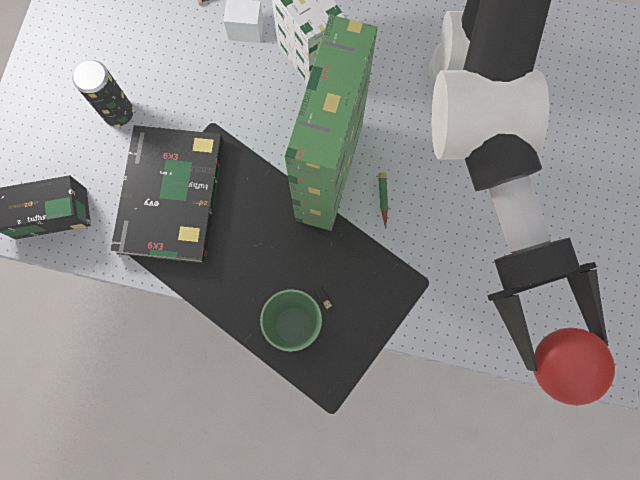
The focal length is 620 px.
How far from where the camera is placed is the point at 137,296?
1650 mm

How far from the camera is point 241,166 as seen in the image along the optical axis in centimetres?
101.7

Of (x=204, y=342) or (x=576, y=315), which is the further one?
(x=204, y=342)

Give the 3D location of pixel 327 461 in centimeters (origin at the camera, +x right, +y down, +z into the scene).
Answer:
(1.9, 55.5, 155.8)

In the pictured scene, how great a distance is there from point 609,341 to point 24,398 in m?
1.385

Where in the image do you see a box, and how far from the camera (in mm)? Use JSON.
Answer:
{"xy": [43, 207], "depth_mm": 932}

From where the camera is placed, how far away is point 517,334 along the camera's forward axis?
0.606 meters

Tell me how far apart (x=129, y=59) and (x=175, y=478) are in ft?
3.374

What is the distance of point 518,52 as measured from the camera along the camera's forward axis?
0.595 m

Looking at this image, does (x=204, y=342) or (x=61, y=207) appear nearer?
(x=61, y=207)

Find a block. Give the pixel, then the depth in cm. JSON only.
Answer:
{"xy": [243, 20], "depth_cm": 101.0}

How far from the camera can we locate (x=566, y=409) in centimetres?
158.2

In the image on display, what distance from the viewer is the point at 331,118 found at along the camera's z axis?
0.714 meters

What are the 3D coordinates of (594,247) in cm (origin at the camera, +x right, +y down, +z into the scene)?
(43.5, 1.2, 98.5)

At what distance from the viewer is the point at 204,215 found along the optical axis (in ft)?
3.182

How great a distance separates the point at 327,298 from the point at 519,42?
1.622 feet

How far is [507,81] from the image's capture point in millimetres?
596

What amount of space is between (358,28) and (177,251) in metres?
0.437

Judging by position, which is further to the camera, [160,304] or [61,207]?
[160,304]
